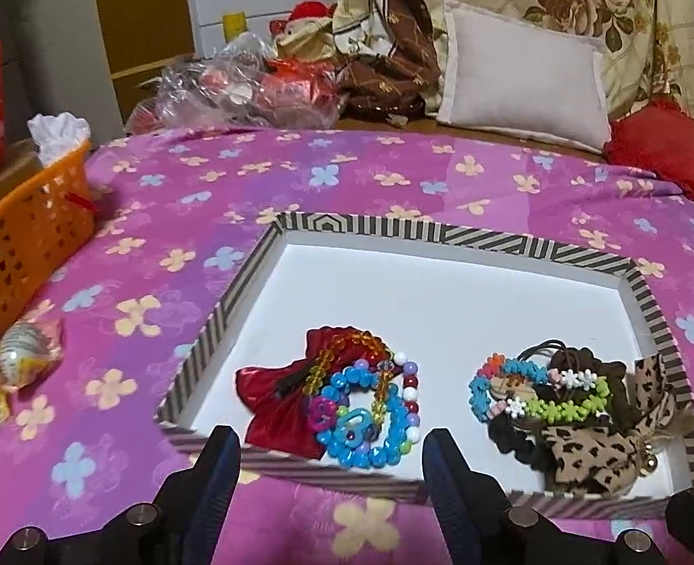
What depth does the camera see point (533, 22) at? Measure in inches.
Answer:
About 32.1 in.
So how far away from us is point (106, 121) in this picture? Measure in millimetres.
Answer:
About 1205 mm.
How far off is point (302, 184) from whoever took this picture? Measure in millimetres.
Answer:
About 501 mm.
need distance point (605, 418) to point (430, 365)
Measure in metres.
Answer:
About 0.123 m.
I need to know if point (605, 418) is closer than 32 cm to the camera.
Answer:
Yes.
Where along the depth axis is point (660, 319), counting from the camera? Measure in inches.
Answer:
About 9.9 in.
